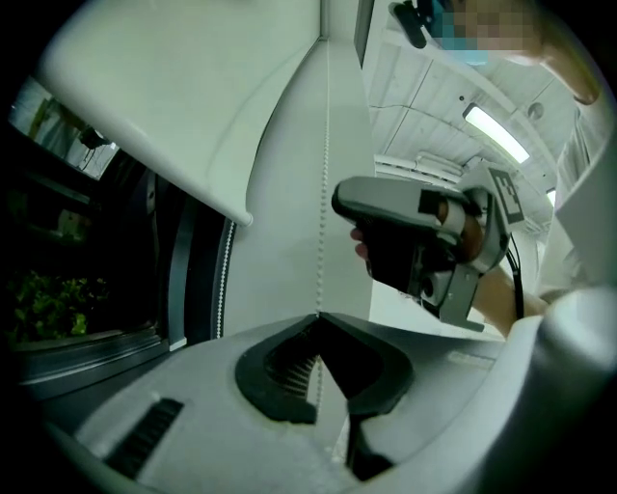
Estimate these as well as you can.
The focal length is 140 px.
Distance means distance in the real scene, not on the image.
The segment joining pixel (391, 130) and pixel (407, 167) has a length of 47.0 cm.
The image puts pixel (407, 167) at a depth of 138.7 cm.
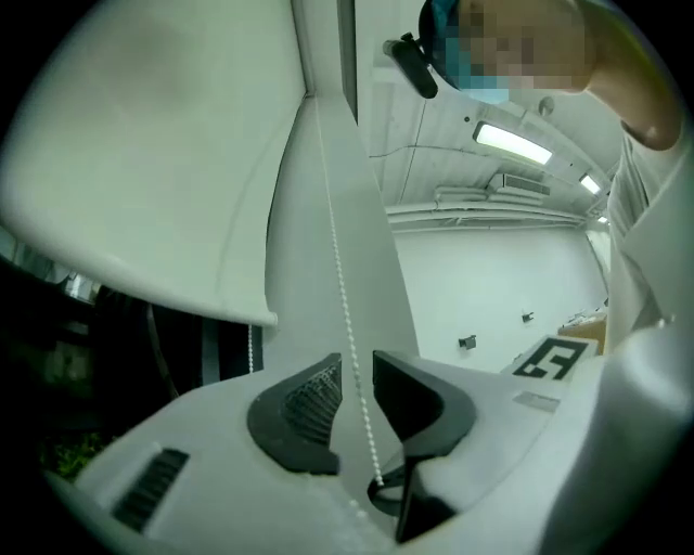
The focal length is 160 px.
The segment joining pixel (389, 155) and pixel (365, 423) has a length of 184.0 cm.
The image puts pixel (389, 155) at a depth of 134.8 cm.
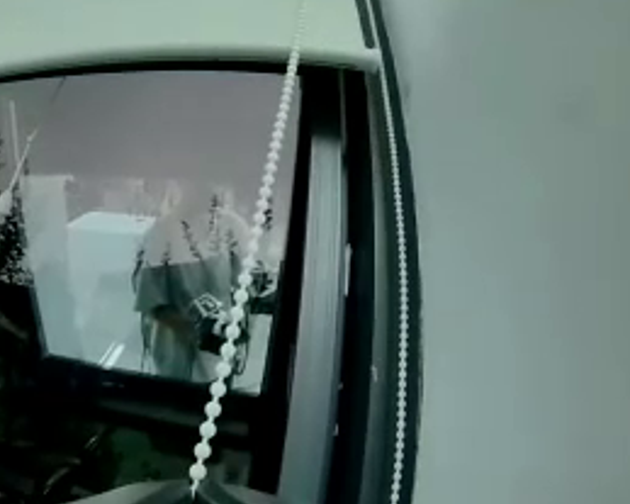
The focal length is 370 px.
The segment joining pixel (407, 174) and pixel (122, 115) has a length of 43.8 cm.
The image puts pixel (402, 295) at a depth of 26.0 cm.
